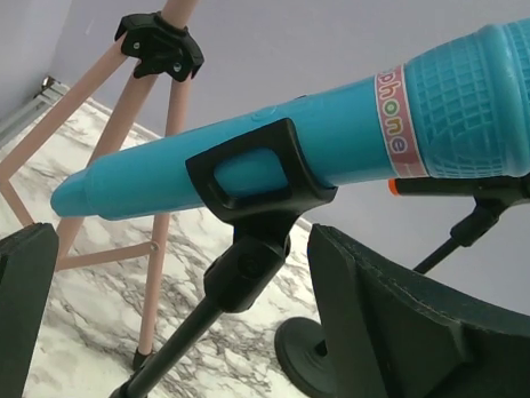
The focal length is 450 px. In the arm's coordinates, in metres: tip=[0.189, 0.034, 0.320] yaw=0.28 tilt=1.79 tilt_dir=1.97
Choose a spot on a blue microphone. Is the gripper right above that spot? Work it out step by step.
Blue microphone: at (473, 110)
Where the gripper would land: below the picture
Error right in the picture ≈ 0.047 m
Error up in the picture ≈ -0.004 m
Picture right, in the arm's axes = (cos(yaw), sin(yaw)) = (cos(0.28), sin(0.28)) = (0.961, 0.276)
Picture up, in the arm's axes = (-sin(yaw), cos(yaw)) = (-0.276, 0.961)
Move = error right × picture right + error up × picture up = 0.047 × (0.961, 0.276) + (-0.004) × (-0.276, 0.961) = (0.046, 0.009) m
Target = tip + move = (0.189, 0.034) + (0.046, 0.009) = (0.235, 0.043) m
Distance to move = √(0.046² + 0.009²) = 0.047 m
Lined up (within 0.02 m)? 0.047 ≥ 0.02, so no
